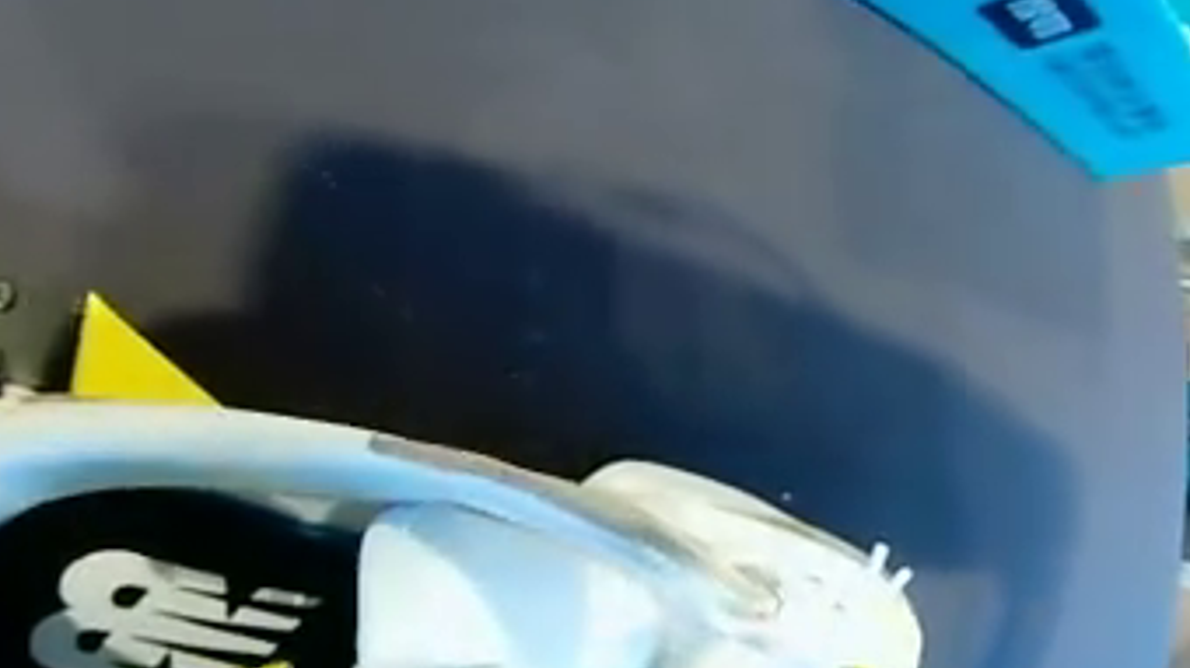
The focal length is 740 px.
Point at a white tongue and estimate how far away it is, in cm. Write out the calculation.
Location: (460, 585)
Edges: (501, 666), (522, 531)
Span in pixels = sqrt((522 - 501)^2 + (666 - 531)^2) = 137 px
True span ≈ 2.2 cm
Depth = focal length * true span / span in pixels = 740 * 2.2 / 137 = 11.9 cm
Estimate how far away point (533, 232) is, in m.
0.218
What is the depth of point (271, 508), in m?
0.140
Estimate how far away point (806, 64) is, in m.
0.284
